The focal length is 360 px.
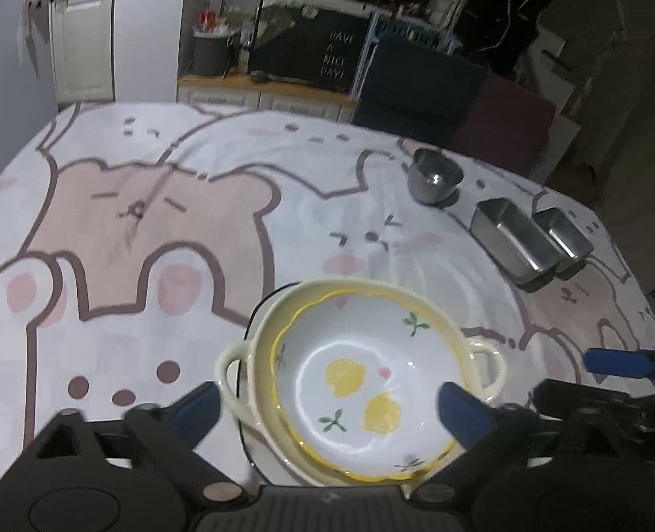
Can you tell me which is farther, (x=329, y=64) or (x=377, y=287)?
(x=329, y=64)

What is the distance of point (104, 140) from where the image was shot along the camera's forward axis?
0.47 metres

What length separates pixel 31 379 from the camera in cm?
23.0

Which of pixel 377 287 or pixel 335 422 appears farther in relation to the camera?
pixel 377 287

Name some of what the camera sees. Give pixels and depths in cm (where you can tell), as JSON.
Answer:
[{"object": "white bowl", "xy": [360, 381], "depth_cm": 27.7}, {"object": "cream bowl", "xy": [237, 374]}]

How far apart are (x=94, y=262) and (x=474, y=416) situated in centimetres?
37.2

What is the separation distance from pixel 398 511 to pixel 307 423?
204 millimetres

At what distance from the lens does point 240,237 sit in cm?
39.6

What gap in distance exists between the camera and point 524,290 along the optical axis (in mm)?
457

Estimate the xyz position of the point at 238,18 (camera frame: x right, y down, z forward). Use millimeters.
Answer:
(-559, -1595, 1868)

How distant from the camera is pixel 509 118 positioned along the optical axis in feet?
6.10

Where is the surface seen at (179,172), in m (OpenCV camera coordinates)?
(-0.199, -0.130, 0.452)

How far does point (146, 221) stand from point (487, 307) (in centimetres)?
41.9

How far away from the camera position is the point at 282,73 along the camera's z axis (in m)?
1.97

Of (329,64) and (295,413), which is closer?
(295,413)

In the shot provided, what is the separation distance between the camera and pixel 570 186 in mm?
2456

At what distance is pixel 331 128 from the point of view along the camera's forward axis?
0.62 m

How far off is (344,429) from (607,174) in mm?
3445
